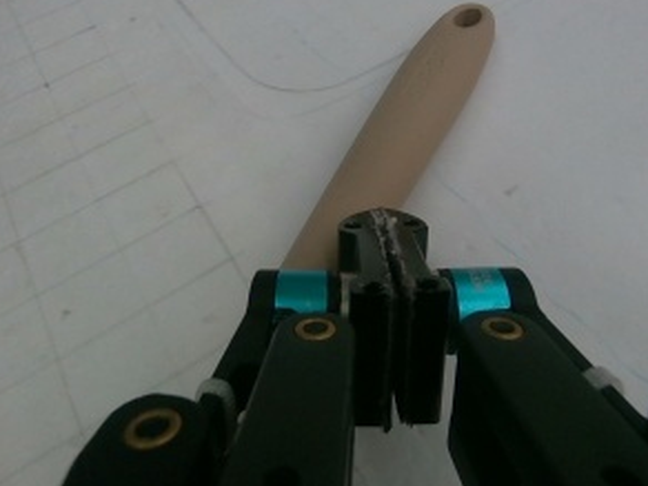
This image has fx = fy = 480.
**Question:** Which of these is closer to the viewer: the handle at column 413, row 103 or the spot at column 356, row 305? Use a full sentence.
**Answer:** Out of the handle at column 413, row 103 and the spot at column 356, row 305, closest to the camera is the spot at column 356, row 305.

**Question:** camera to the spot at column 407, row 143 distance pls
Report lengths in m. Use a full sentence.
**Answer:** From the lens, the spot at column 407, row 143 is about 0.106 metres away.

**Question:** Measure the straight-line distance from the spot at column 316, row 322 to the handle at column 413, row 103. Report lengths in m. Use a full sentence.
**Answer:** In the real scene, the spot at column 316, row 322 and the handle at column 413, row 103 are separated by 0.069 metres, point to point.

